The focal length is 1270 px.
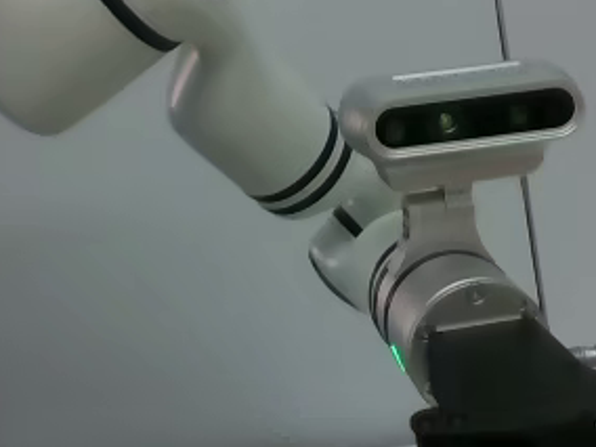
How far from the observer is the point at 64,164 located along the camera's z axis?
87.6 cm

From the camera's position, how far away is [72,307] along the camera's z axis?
0.894 meters

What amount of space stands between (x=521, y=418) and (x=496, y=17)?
0.457 meters

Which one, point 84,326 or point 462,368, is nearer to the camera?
point 462,368

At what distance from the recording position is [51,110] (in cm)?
49.6

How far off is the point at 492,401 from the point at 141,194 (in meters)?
0.472

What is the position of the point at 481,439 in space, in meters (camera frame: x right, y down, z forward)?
(0.064, 0.076, 0.445)

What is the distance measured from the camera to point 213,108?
545 mm

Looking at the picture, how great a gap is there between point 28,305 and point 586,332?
391 mm

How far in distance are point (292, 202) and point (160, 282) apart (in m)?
0.318

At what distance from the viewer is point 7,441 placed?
2.998ft

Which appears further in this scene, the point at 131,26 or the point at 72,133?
the point at 72,133

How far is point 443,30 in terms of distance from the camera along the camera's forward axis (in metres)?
0.849

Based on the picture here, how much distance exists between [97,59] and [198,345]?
43.6cm

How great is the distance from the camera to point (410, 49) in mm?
854

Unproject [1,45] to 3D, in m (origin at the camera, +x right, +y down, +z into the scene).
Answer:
(-0.110, -0.066, 0.474)

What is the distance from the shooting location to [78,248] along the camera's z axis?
0.887 metres

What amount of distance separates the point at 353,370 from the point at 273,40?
0.238 metres

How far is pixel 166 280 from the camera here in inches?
34.98

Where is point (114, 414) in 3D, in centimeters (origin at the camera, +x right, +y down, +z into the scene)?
(-13.0, 13.5, 90.6)
